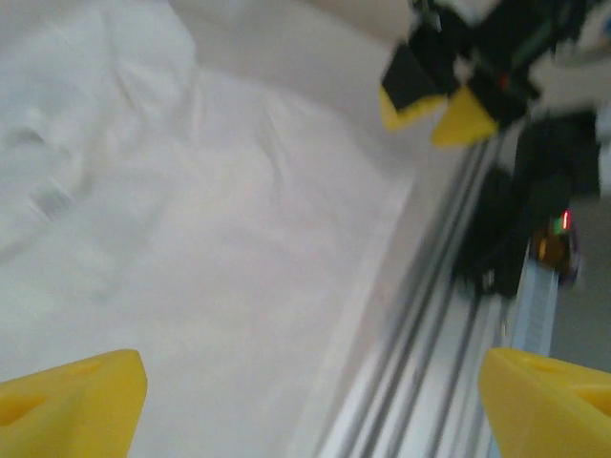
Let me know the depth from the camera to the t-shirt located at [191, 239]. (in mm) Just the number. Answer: 352
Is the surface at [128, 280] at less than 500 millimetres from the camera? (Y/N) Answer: Y
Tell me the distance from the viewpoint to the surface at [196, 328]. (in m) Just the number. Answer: 0.309
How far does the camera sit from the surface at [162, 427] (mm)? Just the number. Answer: 268
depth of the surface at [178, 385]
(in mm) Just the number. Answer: 285
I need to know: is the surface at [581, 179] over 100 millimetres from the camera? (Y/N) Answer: Y
